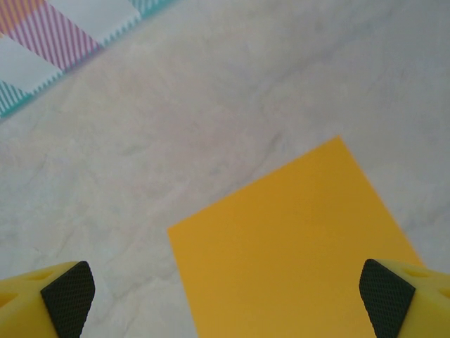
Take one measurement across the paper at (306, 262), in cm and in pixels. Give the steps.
True size ≈ 18.8 cm
Edges: (195, 323), (391, 217)
Size in pixels = √((391 − 195)² + (323 − 217)²) = 223 px
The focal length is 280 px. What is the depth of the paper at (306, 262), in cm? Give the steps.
Depth = focal length × true size / size in pixels = 280 × 18.8 / 223 = 23.6 cm
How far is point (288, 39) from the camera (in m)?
0.283
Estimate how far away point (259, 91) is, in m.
0.282
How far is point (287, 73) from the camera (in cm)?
27.4
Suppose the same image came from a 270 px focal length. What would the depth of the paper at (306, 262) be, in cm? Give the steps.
Depth = focal length × true size / size in pixels = 270 × 18.8 / 223 = 22.8 cm
